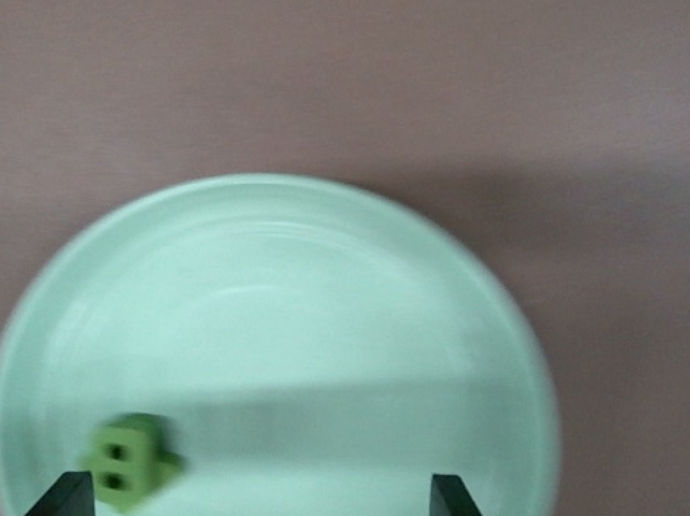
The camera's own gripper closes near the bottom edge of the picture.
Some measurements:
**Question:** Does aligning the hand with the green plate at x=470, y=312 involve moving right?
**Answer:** yes

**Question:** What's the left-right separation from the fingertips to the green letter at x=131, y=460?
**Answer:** 5.1 cm left.

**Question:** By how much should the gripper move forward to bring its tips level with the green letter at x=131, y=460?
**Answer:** Approx. 4.7 cm.

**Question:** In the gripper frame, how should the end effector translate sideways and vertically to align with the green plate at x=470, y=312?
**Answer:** Go 7.0 cm right and 5.1 cm up.

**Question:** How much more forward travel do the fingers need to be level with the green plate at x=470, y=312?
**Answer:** 3.8 cm ahead.

